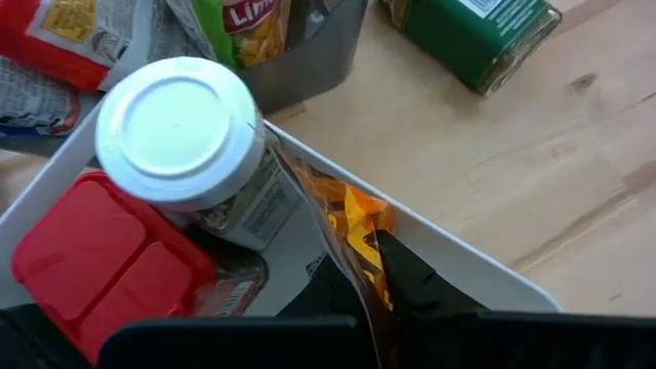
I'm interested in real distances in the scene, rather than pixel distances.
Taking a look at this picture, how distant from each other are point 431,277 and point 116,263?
3.86 inches

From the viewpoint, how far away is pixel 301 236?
0.616 ft

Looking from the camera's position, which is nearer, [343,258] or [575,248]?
[343,258]

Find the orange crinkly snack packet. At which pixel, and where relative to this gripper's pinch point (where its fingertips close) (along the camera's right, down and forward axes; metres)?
(353, 221), offset (-0.004, -0.010, -0.020)

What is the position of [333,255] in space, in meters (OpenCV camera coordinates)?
(0.001, 0.017, 0.083)

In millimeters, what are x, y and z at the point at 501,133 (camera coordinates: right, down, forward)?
(105, -33, 203)

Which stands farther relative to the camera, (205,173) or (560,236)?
(560,236)

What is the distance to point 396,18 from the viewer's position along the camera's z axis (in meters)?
0.21

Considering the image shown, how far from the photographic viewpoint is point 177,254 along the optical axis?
107 mm

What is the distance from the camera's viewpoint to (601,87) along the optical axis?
207 millimetres

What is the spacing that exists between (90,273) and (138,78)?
65mm

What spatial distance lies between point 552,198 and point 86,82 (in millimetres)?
244

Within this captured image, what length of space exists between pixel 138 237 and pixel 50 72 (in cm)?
8.1

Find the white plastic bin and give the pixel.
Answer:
[450, 255]

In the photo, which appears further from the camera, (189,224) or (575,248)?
(575,248)

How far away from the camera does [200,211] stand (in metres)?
0.10

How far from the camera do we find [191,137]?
0.293 ft

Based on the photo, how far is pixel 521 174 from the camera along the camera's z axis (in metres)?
0.20

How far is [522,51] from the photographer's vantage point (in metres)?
0.17
